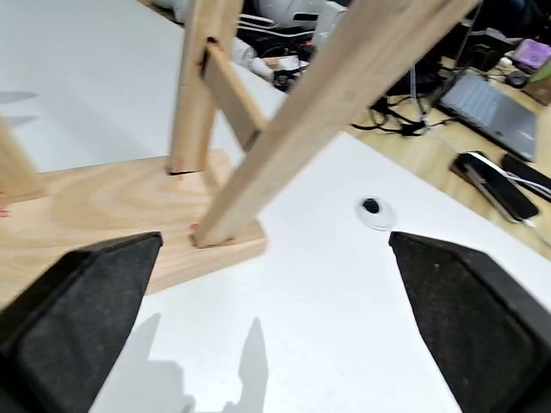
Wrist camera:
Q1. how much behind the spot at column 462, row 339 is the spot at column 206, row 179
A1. approximately 205 mm

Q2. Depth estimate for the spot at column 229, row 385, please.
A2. approximately 201 mm

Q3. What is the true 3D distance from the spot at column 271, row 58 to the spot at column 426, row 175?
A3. approximately 371 mm

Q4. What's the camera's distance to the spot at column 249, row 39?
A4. approximately 520 mm

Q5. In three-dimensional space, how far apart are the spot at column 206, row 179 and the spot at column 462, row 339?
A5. approximately 246 mm

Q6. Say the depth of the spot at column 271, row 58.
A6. approximately 525 mm

